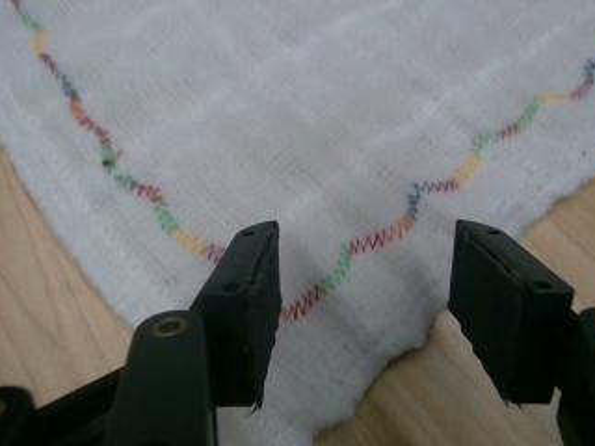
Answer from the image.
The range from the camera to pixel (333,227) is 0.13 meters.
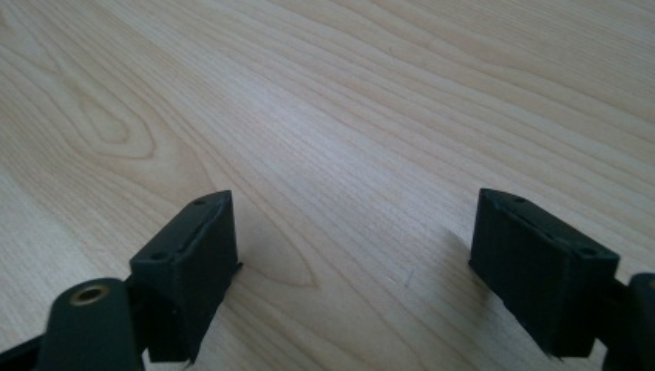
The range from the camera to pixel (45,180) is 0.12 meters.
